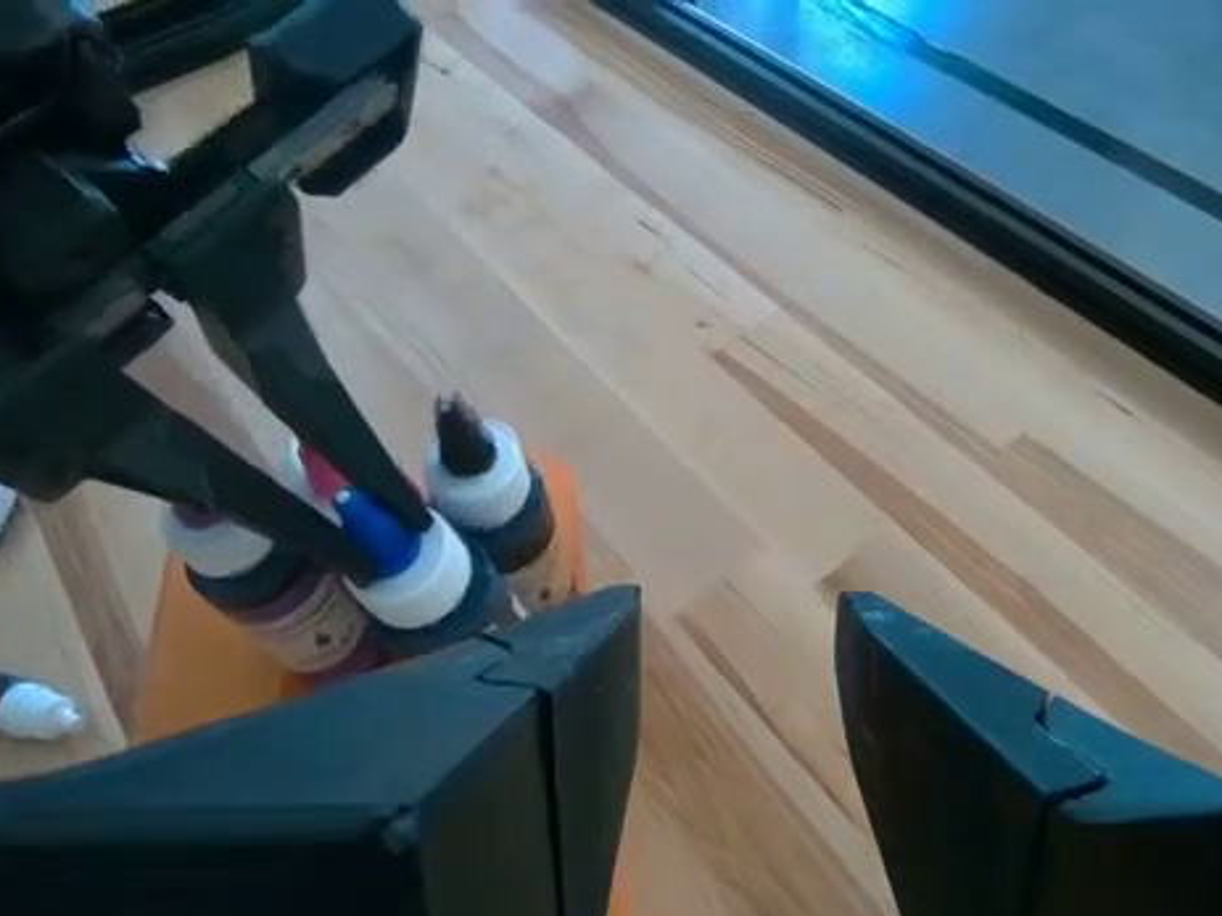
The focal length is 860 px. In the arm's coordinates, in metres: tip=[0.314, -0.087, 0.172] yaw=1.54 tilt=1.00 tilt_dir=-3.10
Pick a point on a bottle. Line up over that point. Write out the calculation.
Bottle: at (489, 500)
Going straight down, the gripper lands at: (776, 897)
Gap right in the picture ≈ -0.068 m
Gap up in the picture ≈ 0.080 m
Picture right, in the arm's axes = (cos(yaw), sin(yaw)) = (cos(1.54), sin(1.54)) = (0.031, 1.000)
Picture up, in the arm's axes = (-sin(yaw), cos(yaw)) = (-1.000, 0.031)
Move = gap right × picture right + gap up × picture up = -0.068 × (0.031, 1.000) + 0.080 × (-1.000, 0.031) = (-0.082, -0.066) m
Target = tip + move = (0.314, -0.087) + (-0.082, -0.066) = (0.232, -0.153) m
Length of the move = √((-0.082)² + (-0.066)²) = 0.105 m
Lined up already (within 0.02 m)? 0.105 ≥ 0.02, so no
